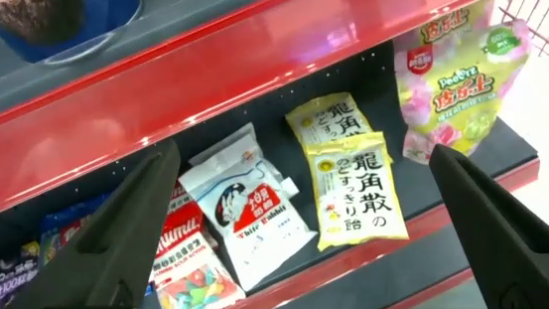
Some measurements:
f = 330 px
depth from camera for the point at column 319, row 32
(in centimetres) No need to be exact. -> 16 centimeters
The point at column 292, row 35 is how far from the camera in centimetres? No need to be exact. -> 16 centimeters
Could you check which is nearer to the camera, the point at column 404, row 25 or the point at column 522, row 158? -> the point at column 404, row 25
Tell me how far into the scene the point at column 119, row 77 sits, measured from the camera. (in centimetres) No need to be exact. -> 15 centimeters
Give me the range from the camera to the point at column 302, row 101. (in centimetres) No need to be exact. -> 63 centimeters
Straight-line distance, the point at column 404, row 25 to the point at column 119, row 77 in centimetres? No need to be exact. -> 14 centimeters
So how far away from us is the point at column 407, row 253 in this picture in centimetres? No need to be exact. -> 83 centimeters
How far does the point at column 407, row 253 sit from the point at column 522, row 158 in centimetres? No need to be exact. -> 41 centimeters
